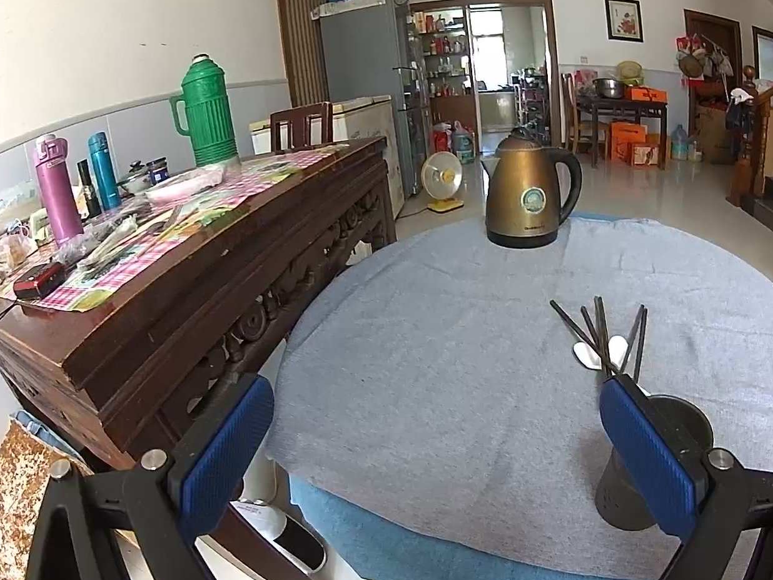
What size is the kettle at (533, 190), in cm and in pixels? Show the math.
Actual size: about 21.0 cm
Opposite edges: (521, 247), (543, 147)
Apparent size = sqrt((543 - 521)^2 + (247 - 147)^2) = 102 px
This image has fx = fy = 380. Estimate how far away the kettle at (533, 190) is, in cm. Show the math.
Distance = focal length * actual size / apparent size = 380 * 21.0 / 102 = 78.2 cm
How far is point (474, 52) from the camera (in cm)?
437.1
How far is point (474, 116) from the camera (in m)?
4.543
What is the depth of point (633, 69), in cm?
375.1
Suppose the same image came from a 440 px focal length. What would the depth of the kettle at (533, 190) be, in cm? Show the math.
Distance = focal length * actual size / apparent size = 440 * 21.0 / 102 = 90.6 cm
